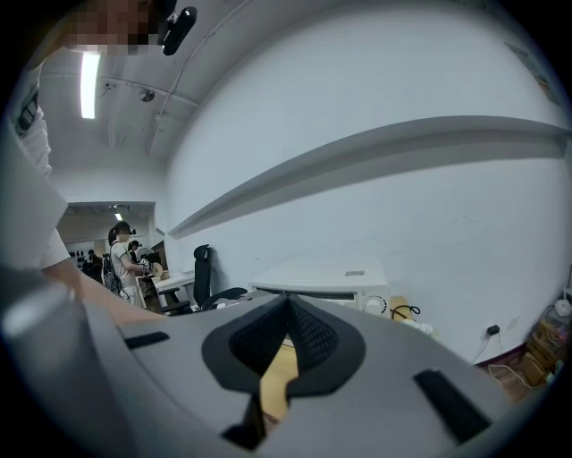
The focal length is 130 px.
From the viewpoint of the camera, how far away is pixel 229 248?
1179 millimetres

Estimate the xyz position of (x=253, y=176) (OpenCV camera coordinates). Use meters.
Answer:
(-0.203, -0.297, 0.752)

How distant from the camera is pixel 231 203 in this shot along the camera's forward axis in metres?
1.111

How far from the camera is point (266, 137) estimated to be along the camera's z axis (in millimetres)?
691

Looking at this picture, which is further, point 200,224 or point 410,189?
point 200,224

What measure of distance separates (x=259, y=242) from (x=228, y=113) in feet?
3.780

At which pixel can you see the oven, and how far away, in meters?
(322, 276), 0.369 meters

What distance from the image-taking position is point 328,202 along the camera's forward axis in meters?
0.694

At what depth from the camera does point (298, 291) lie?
0.350m

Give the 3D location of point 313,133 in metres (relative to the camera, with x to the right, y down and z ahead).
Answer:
(0.117, -0.434, 0.549)

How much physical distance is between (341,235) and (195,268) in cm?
157.5

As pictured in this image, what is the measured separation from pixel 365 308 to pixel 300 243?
55.2 centimetres

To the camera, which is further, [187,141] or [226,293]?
[187,141]

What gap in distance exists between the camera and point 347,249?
65.6cm

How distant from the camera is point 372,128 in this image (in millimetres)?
416

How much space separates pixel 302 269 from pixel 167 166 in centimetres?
332.2

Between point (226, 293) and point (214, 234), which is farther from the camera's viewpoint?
point (214, 234)

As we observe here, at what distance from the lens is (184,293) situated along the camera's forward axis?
71.65 inches
